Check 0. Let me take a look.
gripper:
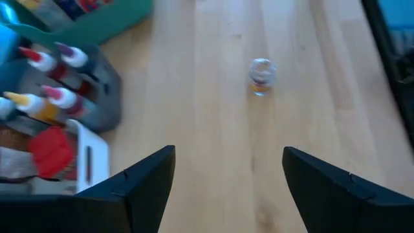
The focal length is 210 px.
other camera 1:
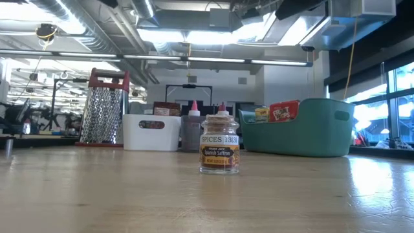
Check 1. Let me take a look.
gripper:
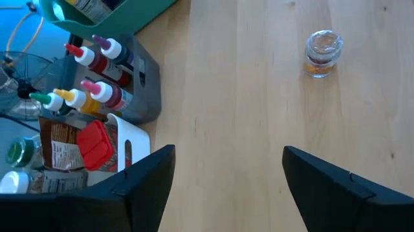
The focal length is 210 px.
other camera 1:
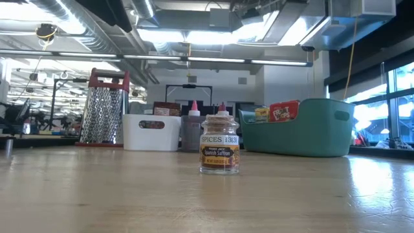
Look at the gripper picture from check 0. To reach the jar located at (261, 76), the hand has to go right.
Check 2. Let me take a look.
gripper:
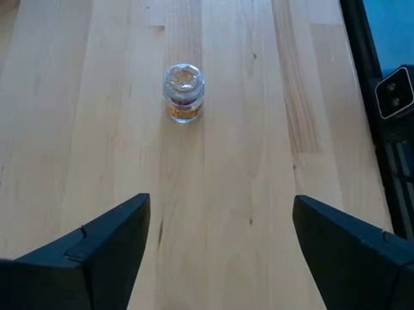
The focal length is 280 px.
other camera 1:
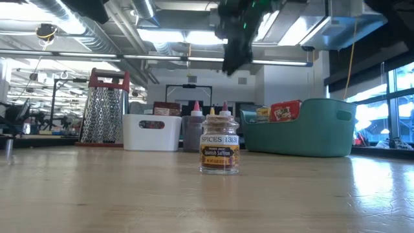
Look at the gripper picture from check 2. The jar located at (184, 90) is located 17 centimeters from the end effector's fingertips.
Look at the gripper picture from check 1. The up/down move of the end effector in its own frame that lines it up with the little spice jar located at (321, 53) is 4 centimeters up.
